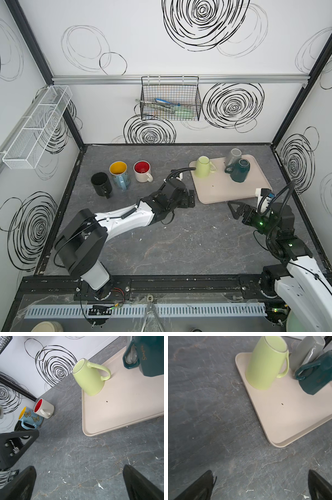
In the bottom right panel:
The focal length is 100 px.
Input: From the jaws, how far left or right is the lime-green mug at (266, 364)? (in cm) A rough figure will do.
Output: 1 cm right or so.
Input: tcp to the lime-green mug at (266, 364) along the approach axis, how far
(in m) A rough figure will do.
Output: 0.18 m ahead.
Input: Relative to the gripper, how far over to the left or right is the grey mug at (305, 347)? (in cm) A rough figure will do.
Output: Best guess: 13 cm right.
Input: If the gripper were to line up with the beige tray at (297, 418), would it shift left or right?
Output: I'd say right.
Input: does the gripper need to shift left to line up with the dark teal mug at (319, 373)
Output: No
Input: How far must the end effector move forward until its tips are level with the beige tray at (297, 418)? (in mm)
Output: About 203 mm.
